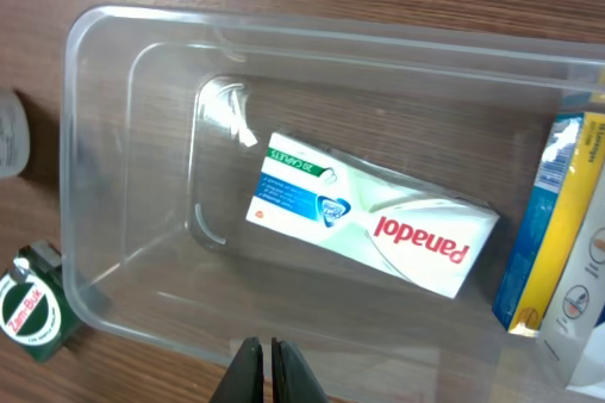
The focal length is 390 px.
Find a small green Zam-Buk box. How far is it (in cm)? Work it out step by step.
Location: (26, 305)
Edges: (7, 270), (73, 332)
Size in the image = sqrt((73 - 7)**2 + (332 - 270)**2) = 91 px
True size ~ 6.2 cm
Depth = focal length * true size / size in the image = 390 * 6.2 / 91 = 26.6 cm
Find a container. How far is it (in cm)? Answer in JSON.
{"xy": [431, 100], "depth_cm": 20.9}
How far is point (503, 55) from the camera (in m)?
0.12
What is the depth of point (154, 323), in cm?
17.6
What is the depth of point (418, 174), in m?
0.22
